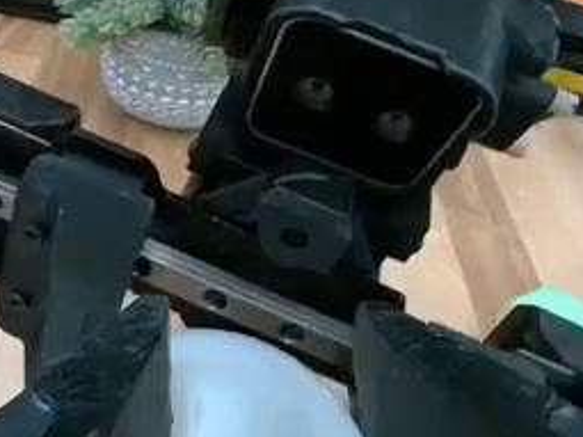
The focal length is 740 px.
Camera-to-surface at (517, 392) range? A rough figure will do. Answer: ~8 centimetres.
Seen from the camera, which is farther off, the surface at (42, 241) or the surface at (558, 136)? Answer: The surface at (558, 136).
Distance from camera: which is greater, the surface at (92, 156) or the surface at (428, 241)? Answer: The surface at (428, 241).
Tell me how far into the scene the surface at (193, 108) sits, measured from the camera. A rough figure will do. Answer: ~38 centimetres.
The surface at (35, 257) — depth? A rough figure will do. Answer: ~15 centimetres.
